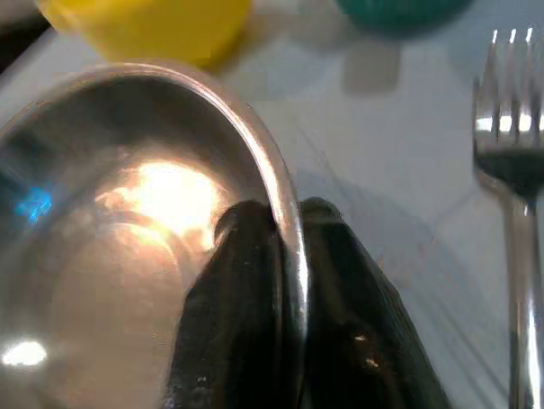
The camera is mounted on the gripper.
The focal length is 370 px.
The range from the camera to point column 517, row 310 is 9.2 centimetres.
The z-distance from the camera to point column 183, row 212 is 13.4 centimetres.
Point column 8, row 248 is more remote from the camera than point column 486, row 322 by 5.7 centimetres.
